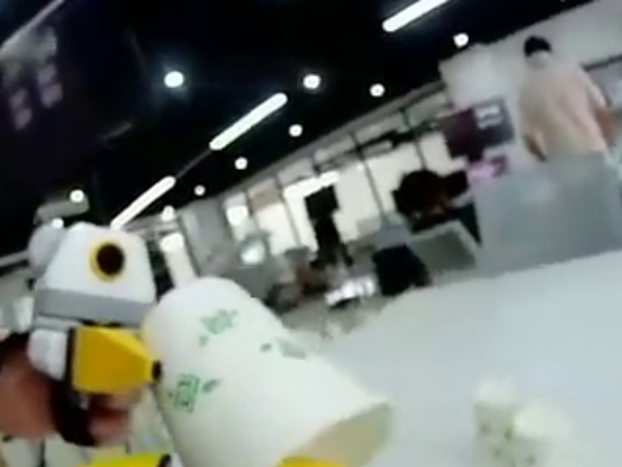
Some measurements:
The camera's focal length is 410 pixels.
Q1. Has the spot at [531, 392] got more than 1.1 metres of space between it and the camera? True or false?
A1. False

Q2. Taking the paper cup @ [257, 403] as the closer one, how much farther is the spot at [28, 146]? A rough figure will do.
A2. 0.5 metres

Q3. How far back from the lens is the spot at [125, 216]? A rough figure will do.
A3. 5.7 metres

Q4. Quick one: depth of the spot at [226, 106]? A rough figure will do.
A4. 4.5 metres

